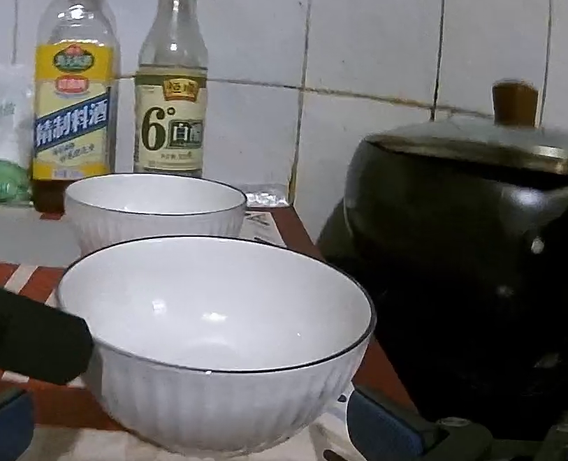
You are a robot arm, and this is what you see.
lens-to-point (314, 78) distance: 53.3 cm
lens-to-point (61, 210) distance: 46.4 cm
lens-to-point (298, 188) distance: 56.4 cm
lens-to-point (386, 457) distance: 10.6 cm
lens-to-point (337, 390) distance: 16.4 cm
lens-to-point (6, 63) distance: 47.4 cm
